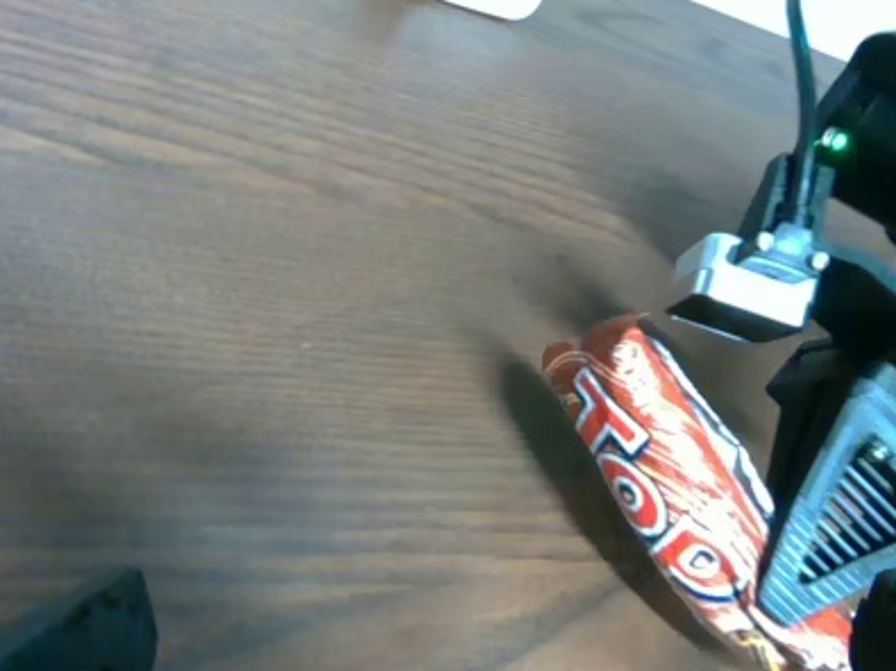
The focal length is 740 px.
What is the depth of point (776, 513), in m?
0.24
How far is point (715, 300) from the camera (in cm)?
24.1
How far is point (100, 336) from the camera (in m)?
0.25
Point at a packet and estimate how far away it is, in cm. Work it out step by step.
Pixel: (661, 463)
Edge pixels: (653, 562), (765, 489)
Apparent size = sqrt((765 - 653)^2 + (562 - 489)^2) = 134 px
Physical size: about 4.5 cm
Distance = focal length * physical size / apparent size = 740 * 4.5 / 134 = 24.9 cm
